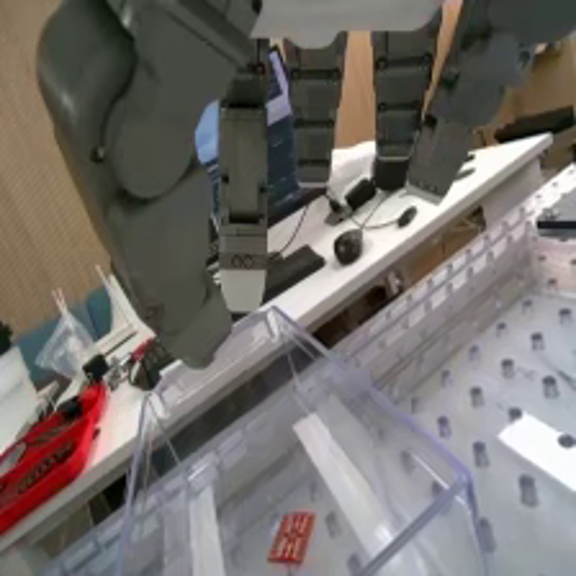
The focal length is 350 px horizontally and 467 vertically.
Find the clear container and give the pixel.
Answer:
(423, 520)

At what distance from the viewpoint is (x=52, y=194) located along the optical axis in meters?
2.306

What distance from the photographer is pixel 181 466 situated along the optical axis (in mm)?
261

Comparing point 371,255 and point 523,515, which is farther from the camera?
point 371,255

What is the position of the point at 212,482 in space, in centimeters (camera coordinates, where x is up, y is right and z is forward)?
(-10.6, -5.7, 25.3)

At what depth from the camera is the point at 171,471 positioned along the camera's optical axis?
0.244 metres

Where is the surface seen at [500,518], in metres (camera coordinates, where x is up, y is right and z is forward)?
(-0.073, 0.088, 0.147)

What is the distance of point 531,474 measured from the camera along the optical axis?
15.4 cm

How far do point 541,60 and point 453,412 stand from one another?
3.256 m

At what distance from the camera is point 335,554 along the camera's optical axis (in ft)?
0.568

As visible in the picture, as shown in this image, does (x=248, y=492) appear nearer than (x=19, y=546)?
Yes

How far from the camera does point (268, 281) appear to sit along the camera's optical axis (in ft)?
2.669

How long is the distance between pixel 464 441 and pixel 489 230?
0.240 meters

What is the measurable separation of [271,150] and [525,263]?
0.759 m

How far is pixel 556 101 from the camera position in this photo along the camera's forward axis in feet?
8.454

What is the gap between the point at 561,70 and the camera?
2497 millimetres

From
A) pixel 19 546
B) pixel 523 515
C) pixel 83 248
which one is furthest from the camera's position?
pixel 83 248

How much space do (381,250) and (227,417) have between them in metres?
0.489
